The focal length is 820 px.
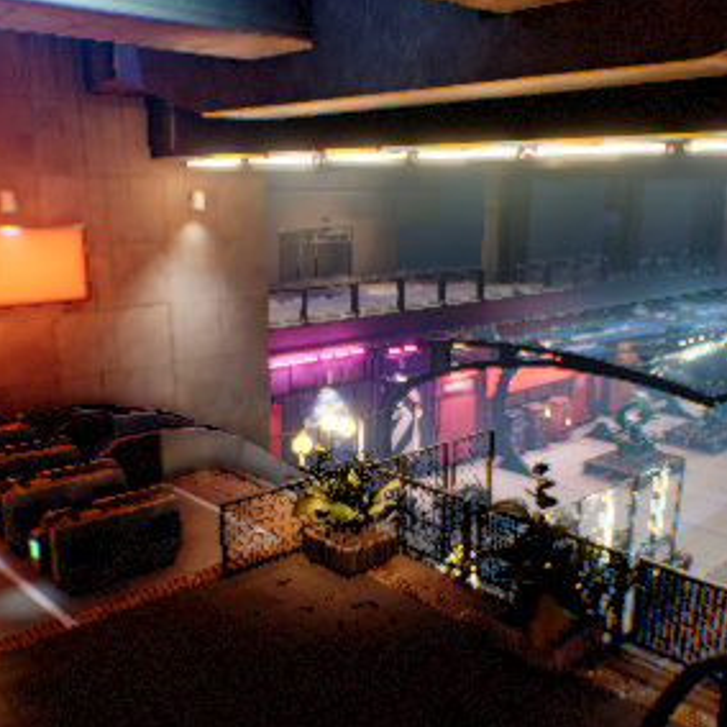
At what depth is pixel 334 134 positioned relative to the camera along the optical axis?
15077 millimetres

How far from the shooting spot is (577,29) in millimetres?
9775

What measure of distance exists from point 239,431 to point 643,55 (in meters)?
15.8

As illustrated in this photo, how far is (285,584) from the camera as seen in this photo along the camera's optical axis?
1173 centimetres

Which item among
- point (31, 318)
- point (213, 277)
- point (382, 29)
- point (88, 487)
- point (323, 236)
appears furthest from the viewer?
point (323, 236)

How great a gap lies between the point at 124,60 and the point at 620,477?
85.7ft

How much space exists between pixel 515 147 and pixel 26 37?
1082 centimetres

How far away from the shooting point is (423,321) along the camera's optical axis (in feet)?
110

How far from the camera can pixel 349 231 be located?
5803 centimetres

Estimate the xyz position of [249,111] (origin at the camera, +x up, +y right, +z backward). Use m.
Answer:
(4.22, -1.95, -14.47)

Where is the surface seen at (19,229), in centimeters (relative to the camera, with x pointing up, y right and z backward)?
(277, -730, -1769)

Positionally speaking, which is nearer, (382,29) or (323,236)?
(382,29)

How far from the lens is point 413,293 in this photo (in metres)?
47.3

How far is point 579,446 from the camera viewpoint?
129 feet

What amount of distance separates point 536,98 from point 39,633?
32.5ft

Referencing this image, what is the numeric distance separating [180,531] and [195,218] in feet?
34.5

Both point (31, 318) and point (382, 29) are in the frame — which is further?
point (31, 318)

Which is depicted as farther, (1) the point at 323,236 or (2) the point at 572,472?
(1) the point at 323,236

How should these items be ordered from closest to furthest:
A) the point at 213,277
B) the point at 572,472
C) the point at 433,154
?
the point at 433,154, the point at 213,277, the point at 572,472

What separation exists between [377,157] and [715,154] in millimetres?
31129

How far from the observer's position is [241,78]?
14.4 meters

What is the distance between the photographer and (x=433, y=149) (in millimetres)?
14197

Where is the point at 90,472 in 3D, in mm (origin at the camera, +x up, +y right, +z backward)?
(-1831, -4492, -13337)
